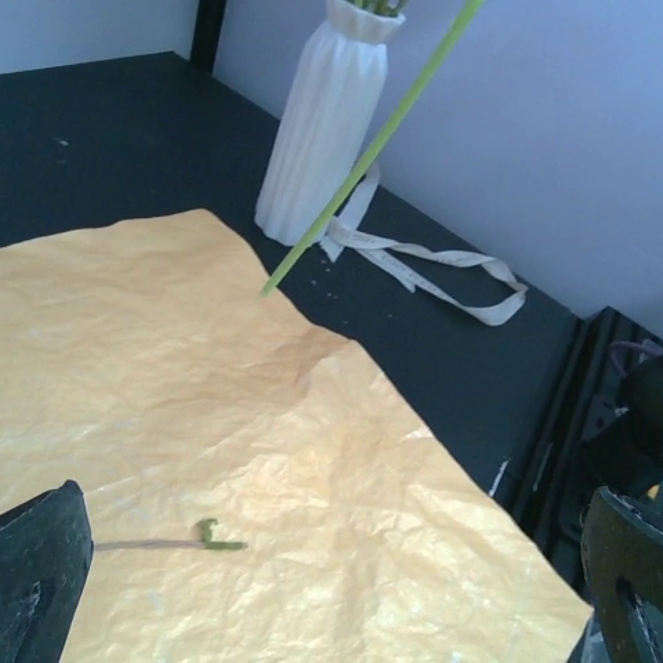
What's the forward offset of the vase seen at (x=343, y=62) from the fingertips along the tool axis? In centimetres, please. Approximately 43.8 cm
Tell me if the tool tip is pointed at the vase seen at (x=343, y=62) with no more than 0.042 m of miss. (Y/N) N
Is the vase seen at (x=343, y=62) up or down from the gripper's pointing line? Up
